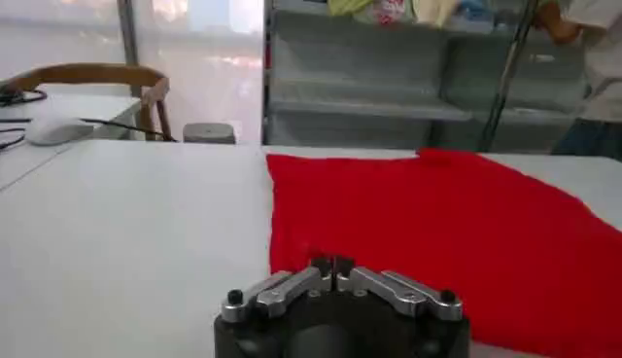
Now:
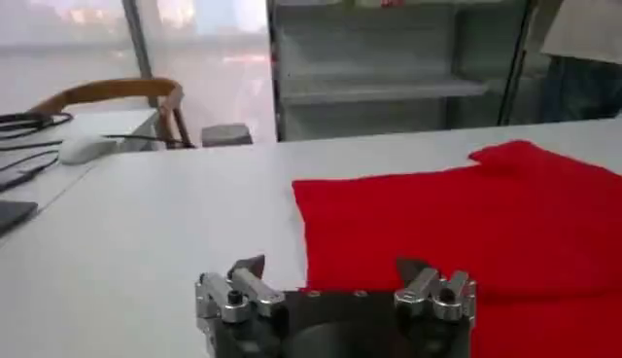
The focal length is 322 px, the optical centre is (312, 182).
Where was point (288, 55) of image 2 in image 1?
[281, 60]
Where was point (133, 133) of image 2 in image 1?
[112, 120]
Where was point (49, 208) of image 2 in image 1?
[10, 188]
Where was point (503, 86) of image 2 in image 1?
[487, 115]
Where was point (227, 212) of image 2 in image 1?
[206, 211]
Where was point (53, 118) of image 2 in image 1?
[25, 94]
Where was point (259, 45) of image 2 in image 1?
[251, 48]
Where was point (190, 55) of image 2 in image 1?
[181, 49]
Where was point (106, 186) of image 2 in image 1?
[76, 171]
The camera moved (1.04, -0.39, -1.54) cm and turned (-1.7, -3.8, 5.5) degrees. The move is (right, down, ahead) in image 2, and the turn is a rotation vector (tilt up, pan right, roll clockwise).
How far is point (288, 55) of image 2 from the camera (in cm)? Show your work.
Match in image 1: (281, 60)
Lens distortion: small
Without the rotation = (281, 60) rotated by (1.7, 3.8, -5.5) degrees = (290, 52)
Parallax in y = 52 - 55 = -3 px, too small to triangulate
Depth ~ 156.7 cm
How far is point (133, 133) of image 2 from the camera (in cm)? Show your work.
Match in image 1: (112, 120)
Lens distortion: small
Without the rotation = (112, 120) rotated by (1.7, 3.8, -5.5) degrees = (134, 130)
Parallax in y = 130 - 133 = -3 px, too small to triangulate
Depth ~ 76.2 cm
